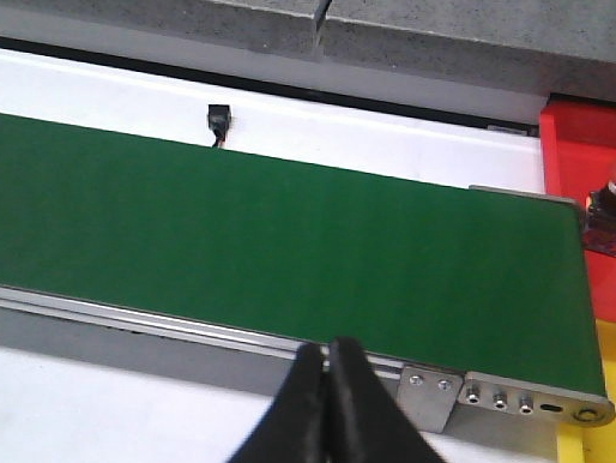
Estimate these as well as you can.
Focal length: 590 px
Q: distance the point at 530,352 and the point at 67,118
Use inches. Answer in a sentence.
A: The distance of the point at 530,352 from the point at 67,118 is about 18.1 inches.
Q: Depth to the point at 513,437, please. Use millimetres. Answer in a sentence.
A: Looking through the camera, the point at 513,437 is about 366 millimetres away.
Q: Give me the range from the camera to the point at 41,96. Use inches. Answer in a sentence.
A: The depth of the point at 41,96 is 23.2 inches.
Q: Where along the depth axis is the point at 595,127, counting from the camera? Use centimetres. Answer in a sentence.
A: The depth of the point at 595,127 is 54.9 centimetres.
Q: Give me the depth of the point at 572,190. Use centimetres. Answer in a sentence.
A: The z-distance from the camera to the point at 572,190 is 52.1 centimetres.
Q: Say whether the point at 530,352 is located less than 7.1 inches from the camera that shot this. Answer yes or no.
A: no
